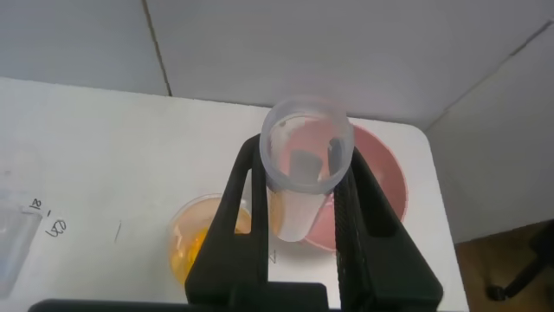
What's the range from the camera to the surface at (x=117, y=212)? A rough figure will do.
around 32 cm
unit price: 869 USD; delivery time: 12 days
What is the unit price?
The unit price is 869 USD.
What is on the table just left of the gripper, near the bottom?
It is a small round container with something yellow in it.
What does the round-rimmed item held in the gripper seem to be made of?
It seems to be made of clear or translucent plastic.
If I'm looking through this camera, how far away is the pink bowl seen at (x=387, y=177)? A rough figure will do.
around 32 cm
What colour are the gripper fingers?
Black.
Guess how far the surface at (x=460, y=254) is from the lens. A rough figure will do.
around 110 cm
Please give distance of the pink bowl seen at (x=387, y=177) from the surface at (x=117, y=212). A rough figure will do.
around 31 cm
